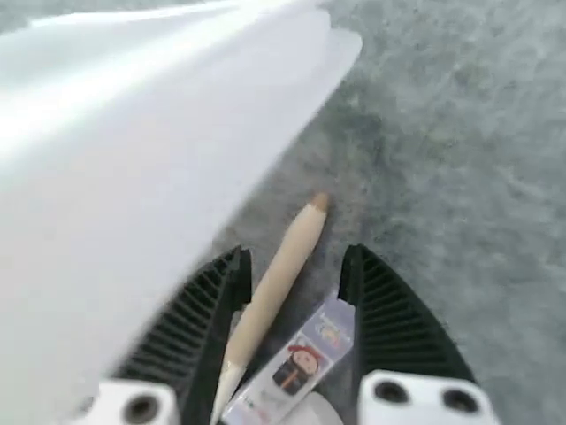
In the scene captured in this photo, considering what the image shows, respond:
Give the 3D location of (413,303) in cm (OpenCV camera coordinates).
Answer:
(3.5, 2.5, 10.4)

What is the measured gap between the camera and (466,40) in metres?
0.131

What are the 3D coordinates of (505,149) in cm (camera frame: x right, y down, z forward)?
(7.4, -1.9, 13.0)

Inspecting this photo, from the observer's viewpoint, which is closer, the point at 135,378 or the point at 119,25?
the point at 135,378

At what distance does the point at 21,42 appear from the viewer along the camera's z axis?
0.162 meters

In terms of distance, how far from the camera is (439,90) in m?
0.133

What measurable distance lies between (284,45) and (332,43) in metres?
0.017

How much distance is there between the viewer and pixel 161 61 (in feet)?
0.468

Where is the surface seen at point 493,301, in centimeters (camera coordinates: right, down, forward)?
(7.2, 3.1, 13.4)

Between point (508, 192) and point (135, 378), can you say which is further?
point (508, 192)

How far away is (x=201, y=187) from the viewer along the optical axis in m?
0.139

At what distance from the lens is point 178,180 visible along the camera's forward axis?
0.453ft

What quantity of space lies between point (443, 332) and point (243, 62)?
0.103 meters

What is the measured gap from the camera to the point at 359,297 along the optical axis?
0.108 metres

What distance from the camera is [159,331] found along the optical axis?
0.095m

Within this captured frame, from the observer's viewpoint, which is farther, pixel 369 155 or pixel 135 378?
pixel 369 155

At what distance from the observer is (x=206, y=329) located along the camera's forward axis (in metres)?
0.096

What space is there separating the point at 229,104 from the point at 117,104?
41 mm

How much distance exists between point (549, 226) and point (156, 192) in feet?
0.425

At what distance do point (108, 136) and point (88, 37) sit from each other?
0.045 m

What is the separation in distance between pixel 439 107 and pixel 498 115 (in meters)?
0.018
